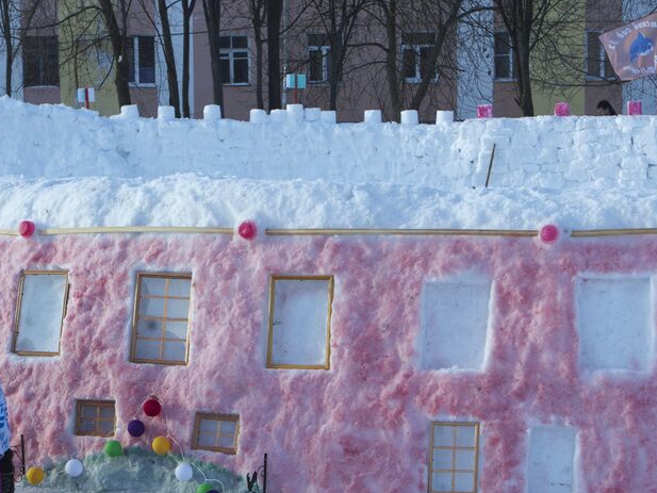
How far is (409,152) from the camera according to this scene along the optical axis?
14150 millimetres

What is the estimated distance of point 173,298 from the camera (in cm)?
588

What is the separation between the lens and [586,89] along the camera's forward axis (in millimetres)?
28317

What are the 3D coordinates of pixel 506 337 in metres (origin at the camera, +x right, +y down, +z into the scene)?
(0.68, 0.35, 5.64)

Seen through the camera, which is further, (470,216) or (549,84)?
(549,84)

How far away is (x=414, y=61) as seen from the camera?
27.3 m

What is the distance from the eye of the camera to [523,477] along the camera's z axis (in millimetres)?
5535

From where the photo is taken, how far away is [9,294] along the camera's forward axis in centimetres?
609

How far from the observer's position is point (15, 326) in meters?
6.04

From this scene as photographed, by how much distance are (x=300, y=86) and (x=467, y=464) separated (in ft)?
44.1

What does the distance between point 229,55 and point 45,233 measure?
75.3 feet

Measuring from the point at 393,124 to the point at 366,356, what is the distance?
865 cm

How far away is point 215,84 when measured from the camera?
68.7ft

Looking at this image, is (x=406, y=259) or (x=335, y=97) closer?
(x=406, y=259)

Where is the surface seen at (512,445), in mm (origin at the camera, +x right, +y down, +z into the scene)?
(690, 749, 5547)

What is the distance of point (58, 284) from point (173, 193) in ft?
2.02

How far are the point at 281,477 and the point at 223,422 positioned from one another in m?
0.33

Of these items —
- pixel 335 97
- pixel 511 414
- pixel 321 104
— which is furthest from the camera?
pixel 321 104

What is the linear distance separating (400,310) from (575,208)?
785 millimetres

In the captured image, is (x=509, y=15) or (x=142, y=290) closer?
(x=142, y=290)

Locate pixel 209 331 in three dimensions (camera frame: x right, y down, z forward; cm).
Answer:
(-47, 34, 579)

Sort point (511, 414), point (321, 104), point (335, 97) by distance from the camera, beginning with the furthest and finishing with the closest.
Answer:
point (321, 104)
point (335, 97)
point (511, 414)

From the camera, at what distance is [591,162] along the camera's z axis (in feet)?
44.7
